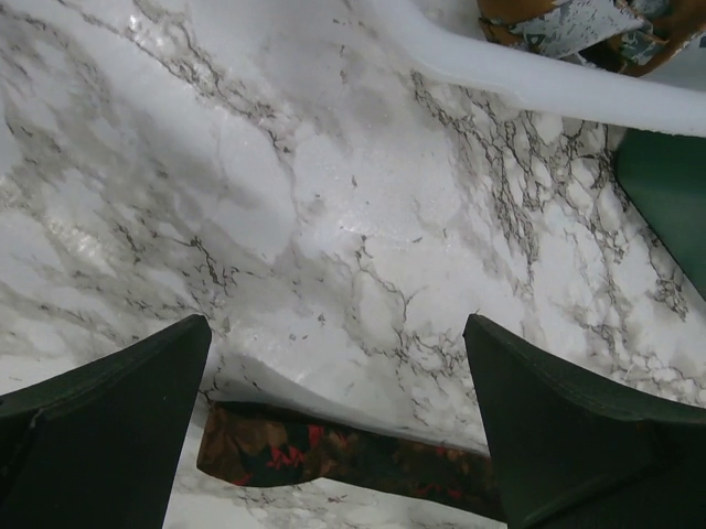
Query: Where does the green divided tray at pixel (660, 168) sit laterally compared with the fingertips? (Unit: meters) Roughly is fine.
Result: Looks like 0.21 m to the right.
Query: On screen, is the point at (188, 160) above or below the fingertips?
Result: The point at (188, 160) appears above the fingertips in the photo.
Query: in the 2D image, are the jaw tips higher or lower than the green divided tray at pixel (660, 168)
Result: The jaw tips are lower in the 2D image.
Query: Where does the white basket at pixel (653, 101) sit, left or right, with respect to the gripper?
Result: I'm going with right.
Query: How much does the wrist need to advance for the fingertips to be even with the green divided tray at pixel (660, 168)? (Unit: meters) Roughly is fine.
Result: 0.15 m from the fingertips.
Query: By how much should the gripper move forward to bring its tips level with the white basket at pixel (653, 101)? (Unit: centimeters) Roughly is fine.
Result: 7 cm ahead.
